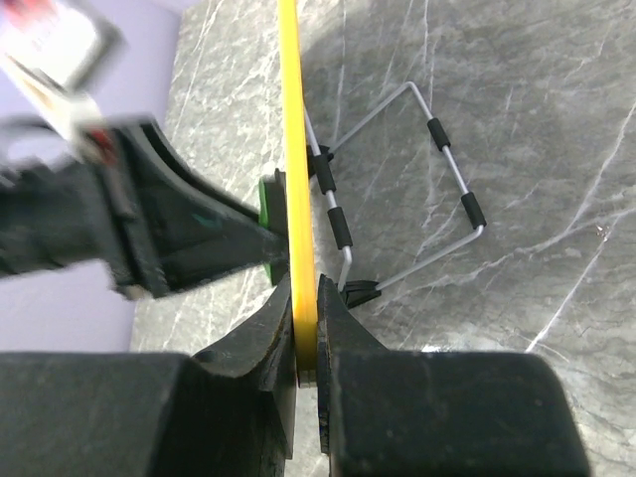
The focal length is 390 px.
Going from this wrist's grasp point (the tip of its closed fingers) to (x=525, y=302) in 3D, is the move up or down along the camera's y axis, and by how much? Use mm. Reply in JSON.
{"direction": "down", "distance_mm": 26}

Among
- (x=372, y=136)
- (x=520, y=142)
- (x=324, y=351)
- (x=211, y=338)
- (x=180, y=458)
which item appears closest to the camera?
(x=180, y=458)

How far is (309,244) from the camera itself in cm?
10.6

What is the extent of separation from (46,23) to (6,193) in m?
0.09

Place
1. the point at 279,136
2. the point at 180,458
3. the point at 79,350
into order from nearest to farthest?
the point at 180,458 → the point at 279,136 → the point at 79,350

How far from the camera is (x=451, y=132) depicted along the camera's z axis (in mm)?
309

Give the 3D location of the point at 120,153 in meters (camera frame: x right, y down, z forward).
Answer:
(-0.106, -0.043, 0.200)

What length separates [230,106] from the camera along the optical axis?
562 mm

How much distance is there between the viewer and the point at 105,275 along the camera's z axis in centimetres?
74.1

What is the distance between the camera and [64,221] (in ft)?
0.69

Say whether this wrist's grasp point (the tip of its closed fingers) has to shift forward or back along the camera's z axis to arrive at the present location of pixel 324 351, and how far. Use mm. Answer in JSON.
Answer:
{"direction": "back", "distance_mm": 70}

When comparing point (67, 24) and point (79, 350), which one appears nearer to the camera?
point (67, 24)

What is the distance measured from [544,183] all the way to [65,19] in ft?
0.94

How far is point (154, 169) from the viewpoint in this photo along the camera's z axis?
208 mm

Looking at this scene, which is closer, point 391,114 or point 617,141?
point 617,141

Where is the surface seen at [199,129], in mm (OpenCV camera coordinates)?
(-205, -173, 628)

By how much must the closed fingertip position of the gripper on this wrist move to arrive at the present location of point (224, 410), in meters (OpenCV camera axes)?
(-0.007, 0.002, -0.103)

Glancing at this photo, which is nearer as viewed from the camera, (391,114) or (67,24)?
(67,24)

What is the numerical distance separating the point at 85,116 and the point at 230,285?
0.34 metres

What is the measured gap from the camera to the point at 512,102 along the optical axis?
0.911ft

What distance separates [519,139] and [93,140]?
265 millimetres

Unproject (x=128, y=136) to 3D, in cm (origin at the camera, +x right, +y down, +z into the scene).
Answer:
(-10.1, -5.1, 19.9)

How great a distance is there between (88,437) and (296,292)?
0.256 ft

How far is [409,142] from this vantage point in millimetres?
337

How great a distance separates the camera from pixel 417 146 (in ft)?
1.08

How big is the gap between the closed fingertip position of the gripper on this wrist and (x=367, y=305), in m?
0.21
